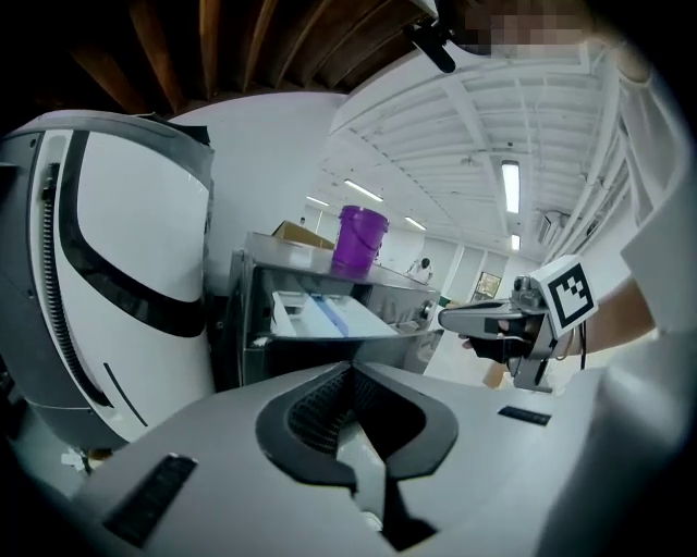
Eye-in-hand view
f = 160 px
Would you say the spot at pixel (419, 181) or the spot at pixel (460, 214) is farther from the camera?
spot at pixel (460, 214)
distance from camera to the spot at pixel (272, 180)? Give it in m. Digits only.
1.32
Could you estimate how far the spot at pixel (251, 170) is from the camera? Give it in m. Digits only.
1.16
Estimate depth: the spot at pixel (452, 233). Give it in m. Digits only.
4.84
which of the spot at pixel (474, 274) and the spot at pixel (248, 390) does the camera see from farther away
spot at pixel (474, 274)
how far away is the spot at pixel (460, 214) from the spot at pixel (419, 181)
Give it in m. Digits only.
1.55
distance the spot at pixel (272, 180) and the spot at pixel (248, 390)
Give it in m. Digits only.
1.72
